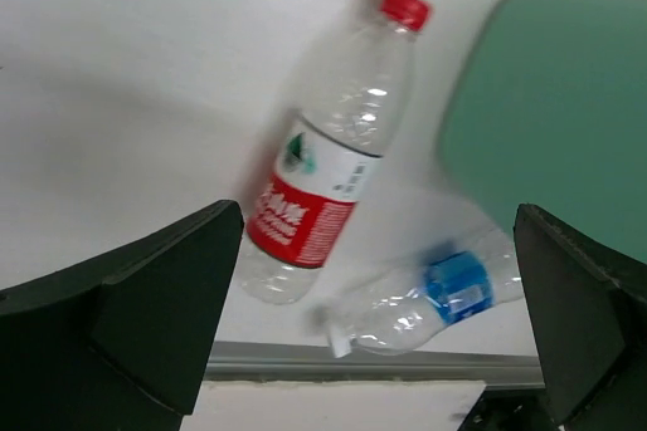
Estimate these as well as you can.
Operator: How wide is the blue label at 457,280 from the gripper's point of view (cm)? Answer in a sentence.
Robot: The blue label at 457,280 is roughly 5.6 cm across.
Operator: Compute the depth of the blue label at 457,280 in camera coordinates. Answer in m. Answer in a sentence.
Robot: The blue label at 457,280 is at a depth of 0.435 m.
